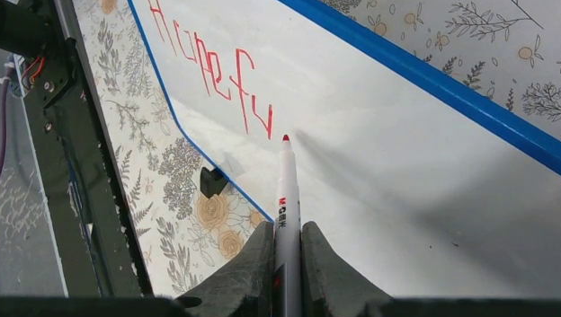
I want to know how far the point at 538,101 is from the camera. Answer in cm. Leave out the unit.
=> 25.8
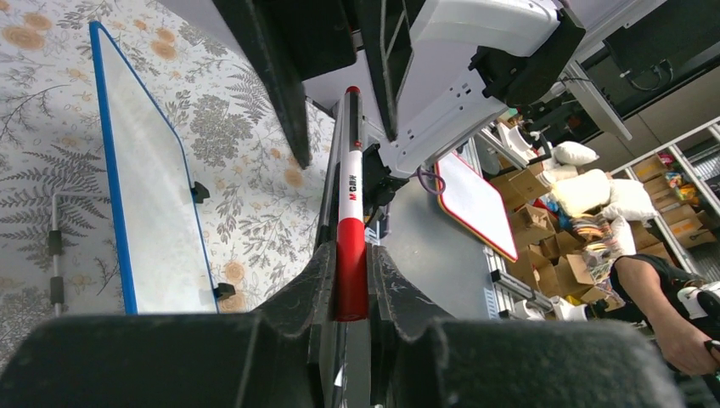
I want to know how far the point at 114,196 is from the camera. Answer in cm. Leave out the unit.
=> 25.9
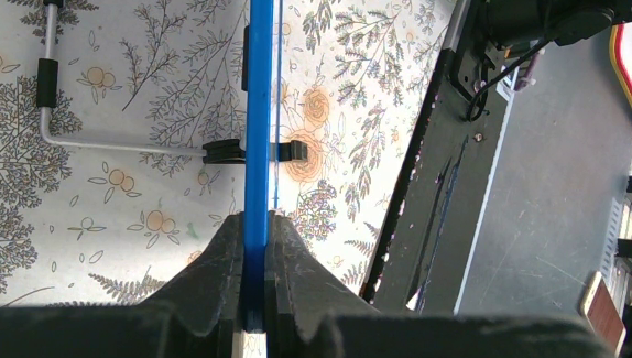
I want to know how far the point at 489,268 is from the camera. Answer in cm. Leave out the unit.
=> 54.4
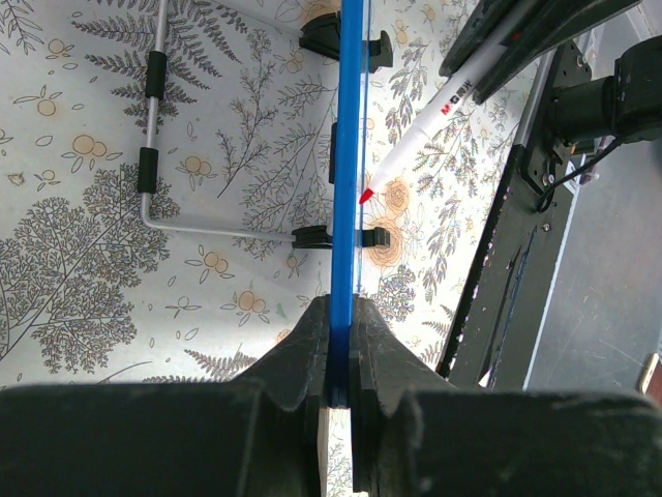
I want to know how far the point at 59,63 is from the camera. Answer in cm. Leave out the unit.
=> 24.6
